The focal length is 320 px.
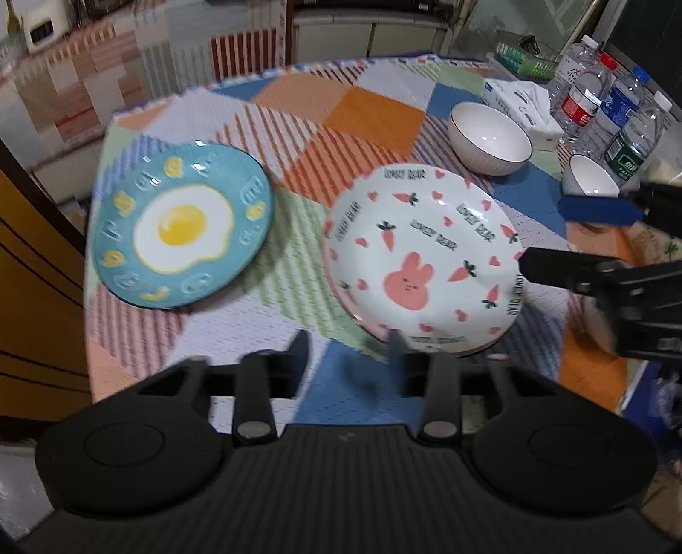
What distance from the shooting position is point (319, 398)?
0.805 ft

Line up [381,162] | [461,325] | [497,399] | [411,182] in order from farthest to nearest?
[381,162] → [411,182] → [461,325] → [497,399]

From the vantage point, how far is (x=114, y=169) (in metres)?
0.335

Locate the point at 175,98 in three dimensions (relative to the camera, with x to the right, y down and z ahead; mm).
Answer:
(-275, -268, 413)

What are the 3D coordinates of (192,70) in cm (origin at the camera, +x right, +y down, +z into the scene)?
(-58.1, -73.4, 94.9)

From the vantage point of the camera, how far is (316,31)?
3.323 ft

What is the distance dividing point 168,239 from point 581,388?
475 millimetres

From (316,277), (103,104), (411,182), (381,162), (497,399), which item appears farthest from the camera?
(103,104)

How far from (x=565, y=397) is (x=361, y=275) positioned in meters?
0.223

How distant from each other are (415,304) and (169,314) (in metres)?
0.225

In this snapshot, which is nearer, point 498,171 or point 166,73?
point 498,171

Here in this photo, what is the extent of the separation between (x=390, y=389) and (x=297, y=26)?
1.261 meters

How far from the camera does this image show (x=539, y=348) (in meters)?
0.282

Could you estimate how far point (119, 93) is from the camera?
0.856 meters

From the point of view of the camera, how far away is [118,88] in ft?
2.741

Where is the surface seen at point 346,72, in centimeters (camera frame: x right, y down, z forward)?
(0.3, -32.8, 47.7)

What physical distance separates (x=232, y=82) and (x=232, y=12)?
0.721 meters

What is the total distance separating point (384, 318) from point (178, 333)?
0.184 metres

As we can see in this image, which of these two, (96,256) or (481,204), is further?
(481,204)

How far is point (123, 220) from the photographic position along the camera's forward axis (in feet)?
0.936

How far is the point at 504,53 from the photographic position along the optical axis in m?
0.466

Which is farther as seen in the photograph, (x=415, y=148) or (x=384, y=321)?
(x=415, y=148)

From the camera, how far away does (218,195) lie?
320 millimetres
